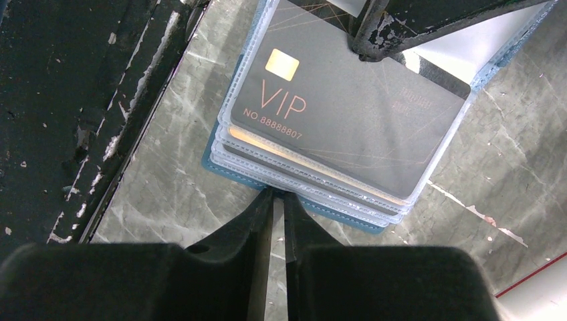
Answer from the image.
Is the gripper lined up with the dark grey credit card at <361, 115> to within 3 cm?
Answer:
no
